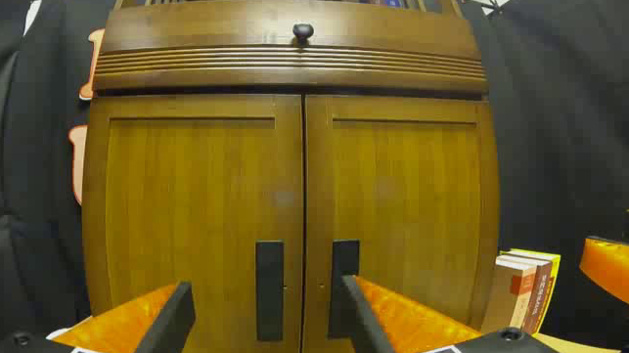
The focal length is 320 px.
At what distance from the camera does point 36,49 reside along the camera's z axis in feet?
2.394

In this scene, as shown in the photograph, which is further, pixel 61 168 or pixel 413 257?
pixel 61 168

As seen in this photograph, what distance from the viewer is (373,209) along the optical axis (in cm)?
39.1

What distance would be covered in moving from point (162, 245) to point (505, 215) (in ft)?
3.830

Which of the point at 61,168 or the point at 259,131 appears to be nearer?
the point at 259,131

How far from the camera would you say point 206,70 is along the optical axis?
1.183 ft

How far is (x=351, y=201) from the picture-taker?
15.21 inches

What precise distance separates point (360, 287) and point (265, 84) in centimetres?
30.9

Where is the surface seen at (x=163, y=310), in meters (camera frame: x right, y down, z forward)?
(-0.061, 0.068, 0.112)

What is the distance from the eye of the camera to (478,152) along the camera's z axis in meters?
0.413

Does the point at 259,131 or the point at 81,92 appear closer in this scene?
the point at 259,131

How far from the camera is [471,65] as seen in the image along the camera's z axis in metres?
0.415

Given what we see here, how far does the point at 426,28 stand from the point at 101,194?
0.539m

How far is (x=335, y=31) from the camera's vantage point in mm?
395

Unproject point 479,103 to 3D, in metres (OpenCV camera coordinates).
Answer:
(0.257, -0.116, 0.420)

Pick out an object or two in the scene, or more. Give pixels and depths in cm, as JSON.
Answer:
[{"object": "brown wooden double-door shoe cabinet", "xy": [292, 196], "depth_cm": 37.3}]

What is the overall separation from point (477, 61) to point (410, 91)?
14.5 cm

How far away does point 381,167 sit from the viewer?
39.6cm
